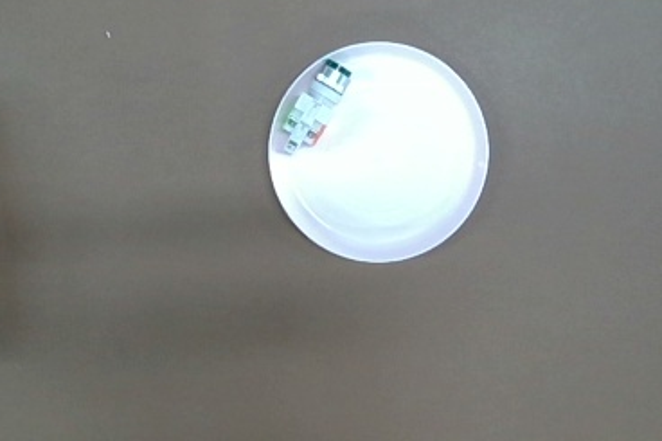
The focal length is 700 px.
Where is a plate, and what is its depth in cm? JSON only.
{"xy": [391, 179], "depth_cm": 60.2}
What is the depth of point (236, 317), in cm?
62.3
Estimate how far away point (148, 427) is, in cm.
63.9
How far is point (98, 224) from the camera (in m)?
0.617
